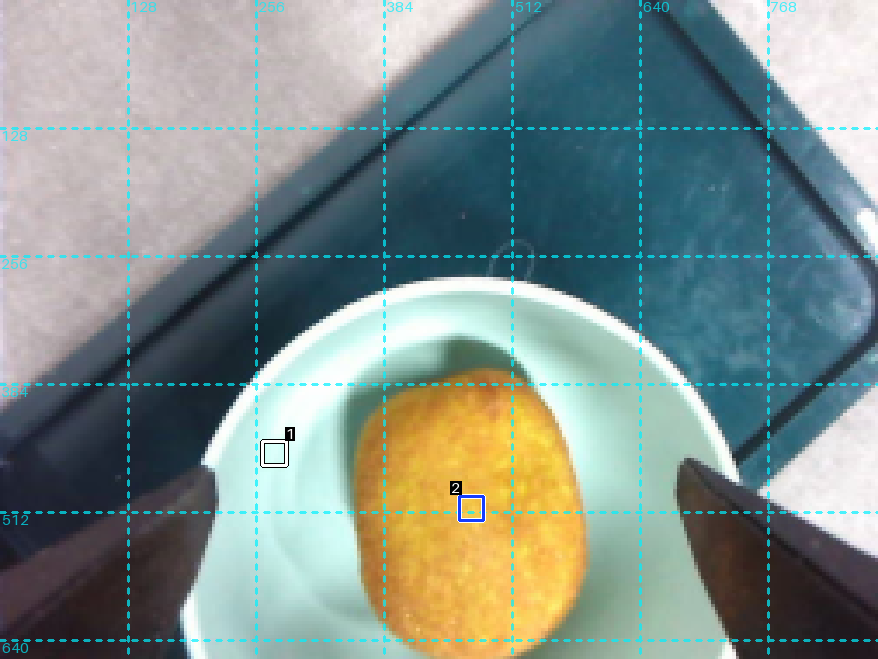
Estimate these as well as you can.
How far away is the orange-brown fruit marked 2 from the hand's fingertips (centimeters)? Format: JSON {"answer_cm": 2.5}
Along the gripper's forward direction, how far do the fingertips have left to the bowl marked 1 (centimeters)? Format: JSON {"answer_cm": 4.0}
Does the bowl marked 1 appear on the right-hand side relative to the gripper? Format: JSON {"answer": false}
